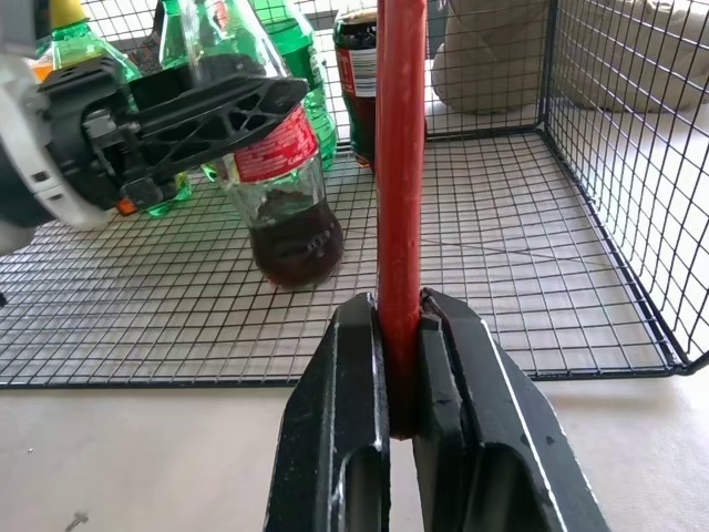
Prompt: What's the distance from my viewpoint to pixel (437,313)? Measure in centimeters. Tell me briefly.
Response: Maybe 8.2 cm.

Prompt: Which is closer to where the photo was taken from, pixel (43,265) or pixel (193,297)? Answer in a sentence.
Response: Pixel (193,297) is closest.

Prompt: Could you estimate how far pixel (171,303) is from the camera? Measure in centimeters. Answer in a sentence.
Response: I'd say 26.9 cm.

